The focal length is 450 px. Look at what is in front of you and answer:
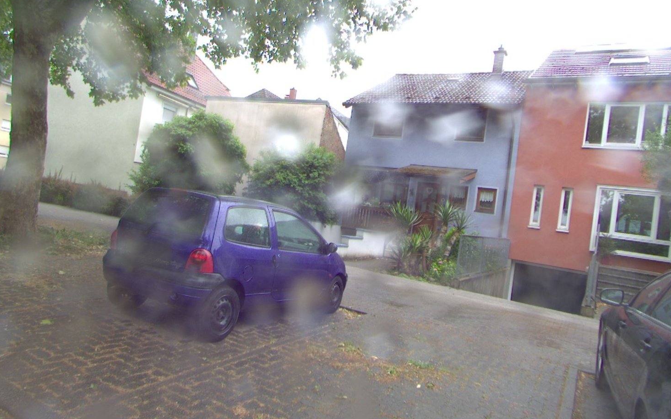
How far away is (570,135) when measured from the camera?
50.3 feet

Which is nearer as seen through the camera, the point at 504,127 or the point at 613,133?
the point at 504,127

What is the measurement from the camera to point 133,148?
25800 mm

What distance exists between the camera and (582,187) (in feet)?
49.3

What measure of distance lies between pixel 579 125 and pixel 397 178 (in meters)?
7.35

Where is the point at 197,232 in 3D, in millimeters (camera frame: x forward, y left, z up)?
(4384, 1336, -220)

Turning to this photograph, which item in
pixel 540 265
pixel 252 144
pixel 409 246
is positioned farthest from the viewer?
pixel 252 144

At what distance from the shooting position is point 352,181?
19.8m

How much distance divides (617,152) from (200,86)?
26.0 metres

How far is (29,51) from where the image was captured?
7597mm

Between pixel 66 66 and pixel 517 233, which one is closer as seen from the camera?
pixel 66 66

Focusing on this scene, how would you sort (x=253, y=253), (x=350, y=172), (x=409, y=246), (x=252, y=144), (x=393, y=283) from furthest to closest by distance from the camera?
(x=252, y=144) > (x=350, y=172) > (x=409, y=246) > (x=393, y=283) > (x=253, y=253)

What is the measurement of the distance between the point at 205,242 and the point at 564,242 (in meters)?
14.0

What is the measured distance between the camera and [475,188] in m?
16.8

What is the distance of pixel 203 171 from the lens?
684 inches

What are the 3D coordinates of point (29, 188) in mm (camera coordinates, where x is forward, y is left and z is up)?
(7872, 5359, 347)

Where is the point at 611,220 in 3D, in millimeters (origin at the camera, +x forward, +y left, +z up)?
(14381, -8718, -329)

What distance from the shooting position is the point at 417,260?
12333 millimetres

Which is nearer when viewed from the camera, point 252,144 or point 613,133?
point 613,133

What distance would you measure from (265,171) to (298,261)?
13.1 metres

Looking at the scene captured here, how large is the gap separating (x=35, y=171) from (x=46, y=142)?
53 centimetres

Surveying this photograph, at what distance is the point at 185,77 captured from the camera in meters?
13.7

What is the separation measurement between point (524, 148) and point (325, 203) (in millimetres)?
7561
